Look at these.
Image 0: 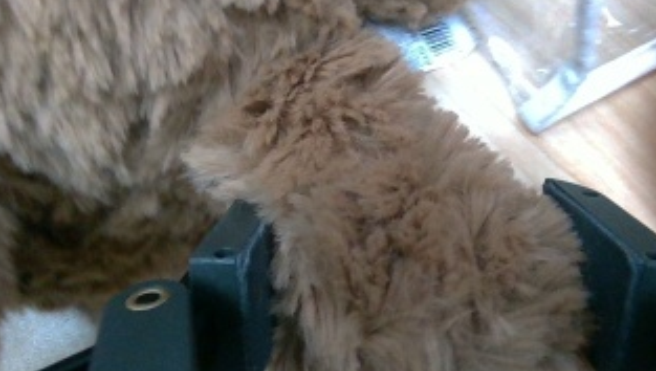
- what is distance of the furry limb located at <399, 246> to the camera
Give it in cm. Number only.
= 7.7
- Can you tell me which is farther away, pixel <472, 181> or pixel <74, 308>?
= pixel <74, 308>
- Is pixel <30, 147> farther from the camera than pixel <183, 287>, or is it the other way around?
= pixel <30, 147>
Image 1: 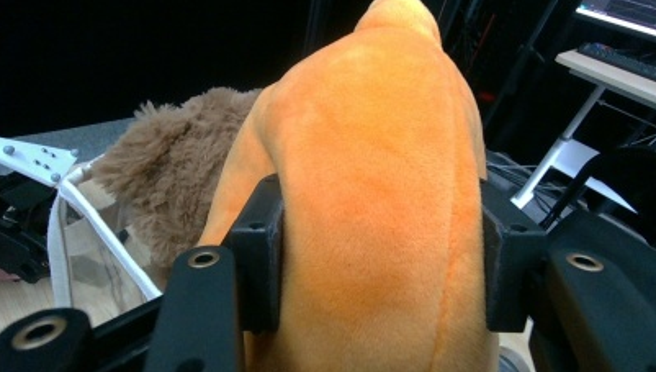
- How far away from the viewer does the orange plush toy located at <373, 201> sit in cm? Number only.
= 7.8
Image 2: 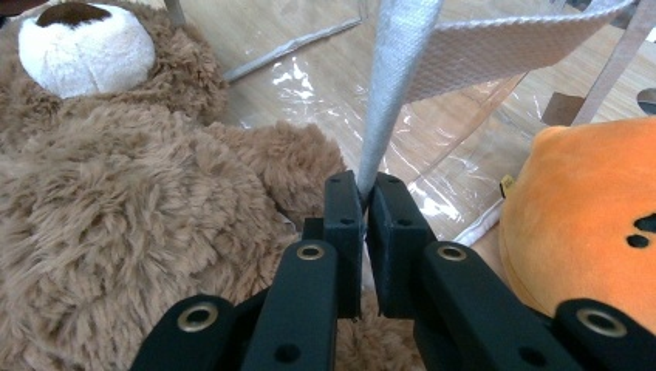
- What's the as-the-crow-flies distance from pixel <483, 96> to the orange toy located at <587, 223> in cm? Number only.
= 19.4
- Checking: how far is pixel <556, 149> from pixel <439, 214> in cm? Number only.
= 8.0
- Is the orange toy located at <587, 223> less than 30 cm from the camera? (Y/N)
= Y
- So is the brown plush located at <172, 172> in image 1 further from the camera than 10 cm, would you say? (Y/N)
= Y
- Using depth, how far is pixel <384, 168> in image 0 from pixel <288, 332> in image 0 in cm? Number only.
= 3.4
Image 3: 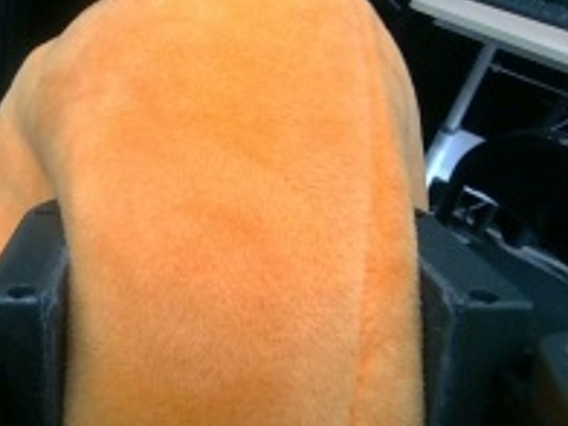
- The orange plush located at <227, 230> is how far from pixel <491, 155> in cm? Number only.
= 75.1
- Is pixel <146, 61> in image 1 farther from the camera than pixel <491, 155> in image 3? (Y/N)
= Y
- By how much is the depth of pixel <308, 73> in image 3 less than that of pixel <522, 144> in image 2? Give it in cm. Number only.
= 17.9
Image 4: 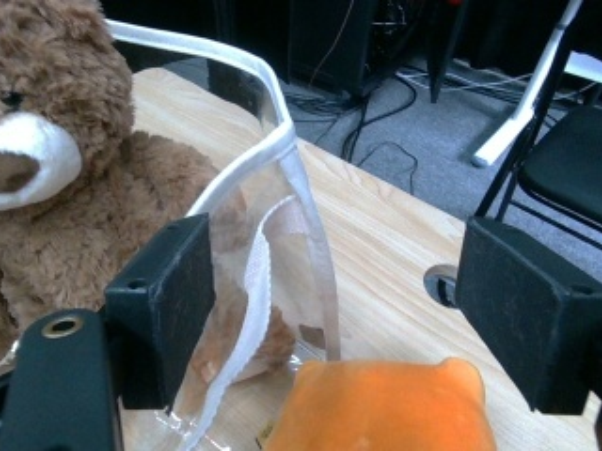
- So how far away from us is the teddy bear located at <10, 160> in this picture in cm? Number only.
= 18.5
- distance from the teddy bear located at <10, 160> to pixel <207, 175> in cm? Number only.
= 10.9
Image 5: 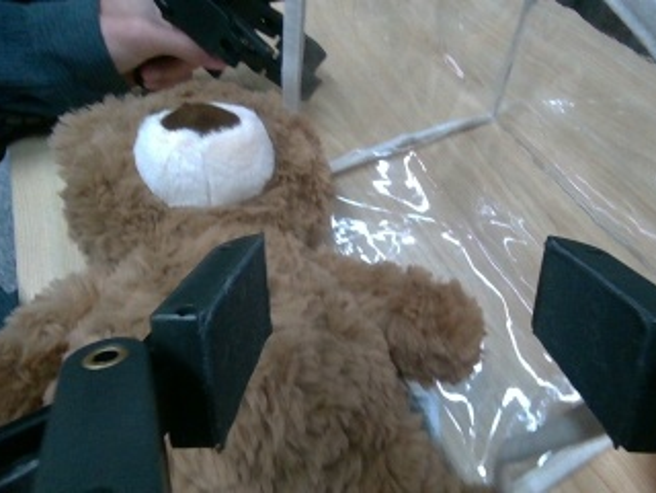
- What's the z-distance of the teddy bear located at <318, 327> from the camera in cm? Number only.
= 16.2
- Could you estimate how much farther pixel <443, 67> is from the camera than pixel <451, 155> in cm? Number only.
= 7.6
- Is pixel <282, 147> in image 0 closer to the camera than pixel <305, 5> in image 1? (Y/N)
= Y
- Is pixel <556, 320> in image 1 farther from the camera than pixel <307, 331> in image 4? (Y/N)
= N
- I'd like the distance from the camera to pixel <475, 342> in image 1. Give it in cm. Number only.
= 7.5
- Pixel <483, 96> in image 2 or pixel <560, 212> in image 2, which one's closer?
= pixel <560, 212> in image 2
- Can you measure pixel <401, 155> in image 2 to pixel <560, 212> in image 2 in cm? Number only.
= 13.2
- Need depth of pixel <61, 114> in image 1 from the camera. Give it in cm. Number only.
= 116.3
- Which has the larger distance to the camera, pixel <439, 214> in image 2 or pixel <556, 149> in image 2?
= pixel <439, 214> in image 2
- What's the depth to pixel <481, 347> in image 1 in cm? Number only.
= 7.5
